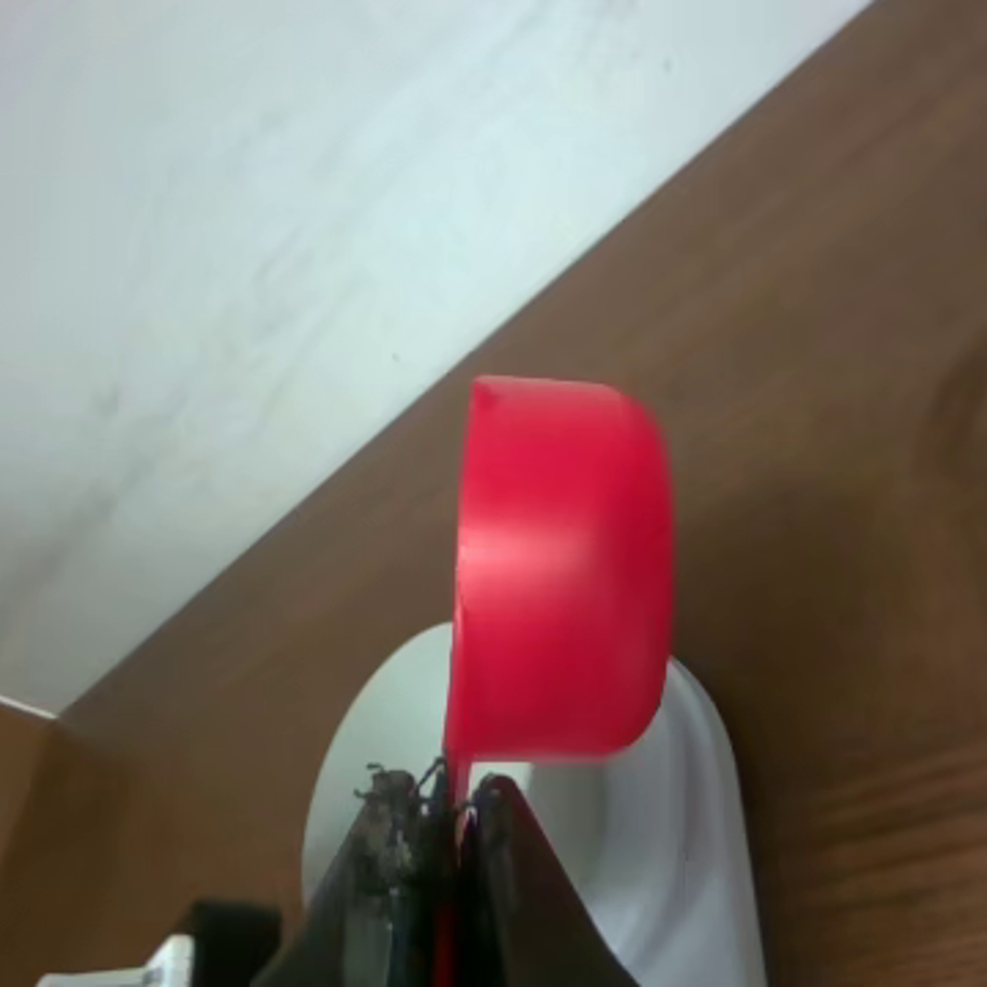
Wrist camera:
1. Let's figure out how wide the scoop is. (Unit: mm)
24
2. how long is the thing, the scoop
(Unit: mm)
44
